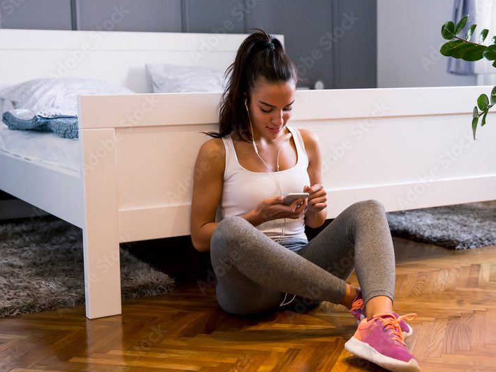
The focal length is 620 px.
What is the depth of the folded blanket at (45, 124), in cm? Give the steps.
Edges: (2, 114), (78, 126)
Physical size ≈ 32.4 cm
Apparent size = √((78 - 2)² + (126 - 114)²) = 77 px
Depth = focal length × physical size / apparent size = 620 × 32.4 / 77 = 260.9 cm
